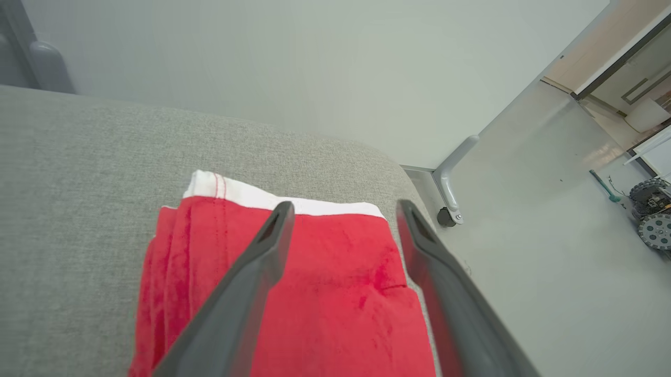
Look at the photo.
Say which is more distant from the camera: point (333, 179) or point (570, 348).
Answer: point (570, 348)
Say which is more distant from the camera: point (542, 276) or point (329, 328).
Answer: point (542, 276)
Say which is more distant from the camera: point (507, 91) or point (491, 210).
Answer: point (491, 210)
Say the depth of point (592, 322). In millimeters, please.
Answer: 1042
